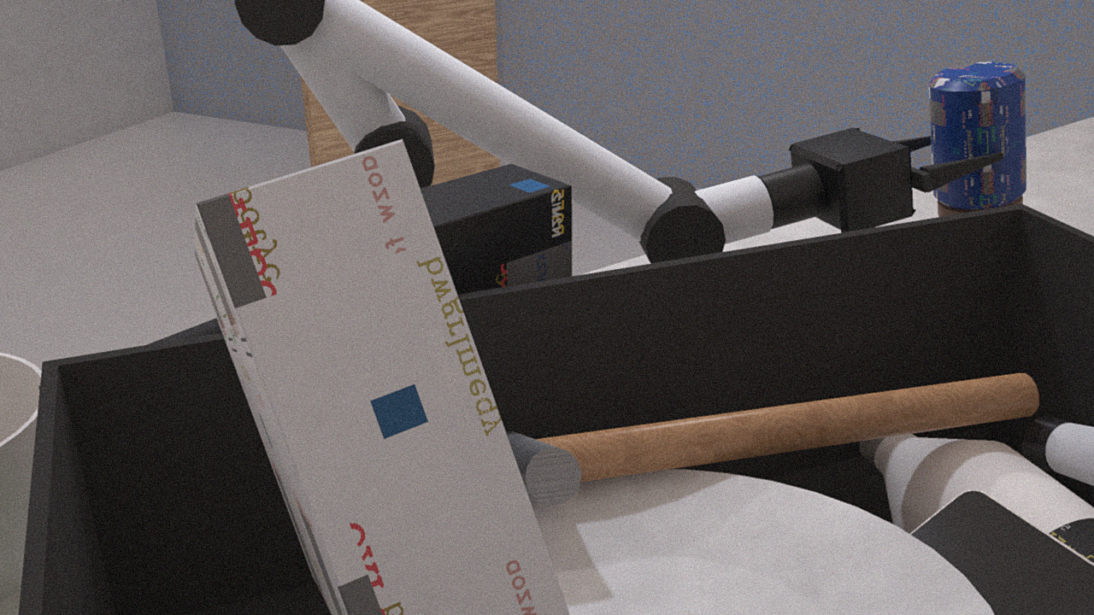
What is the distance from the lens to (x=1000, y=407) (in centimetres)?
62.0

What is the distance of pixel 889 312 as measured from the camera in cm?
72.4

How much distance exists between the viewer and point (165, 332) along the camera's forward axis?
2.678 metres

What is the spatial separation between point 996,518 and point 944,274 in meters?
0.218

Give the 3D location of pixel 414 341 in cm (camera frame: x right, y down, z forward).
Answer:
(-3.8, 1.0, 31.7)

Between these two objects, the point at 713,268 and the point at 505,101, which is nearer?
the point at 713,268

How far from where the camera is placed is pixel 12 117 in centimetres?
382.2

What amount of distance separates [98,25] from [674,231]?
381.6 centimetres

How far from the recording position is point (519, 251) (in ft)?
2.180

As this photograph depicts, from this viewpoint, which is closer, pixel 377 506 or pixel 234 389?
pixel 377 506

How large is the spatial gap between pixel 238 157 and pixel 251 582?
347.3 centimetres

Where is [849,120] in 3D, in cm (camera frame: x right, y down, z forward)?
(88.2, -54.5, 325.8)

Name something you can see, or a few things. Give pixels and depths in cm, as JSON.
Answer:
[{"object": "jar", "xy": [979, 128], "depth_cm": 86.2}, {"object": "box", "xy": [372, 393], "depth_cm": 31.3}]

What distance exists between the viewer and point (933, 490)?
606 mm

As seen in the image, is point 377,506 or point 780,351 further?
point 780,351

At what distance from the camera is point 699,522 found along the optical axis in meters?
0.559

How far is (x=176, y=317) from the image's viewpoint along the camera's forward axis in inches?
108.45

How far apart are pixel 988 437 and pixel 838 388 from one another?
13.6 centimetres
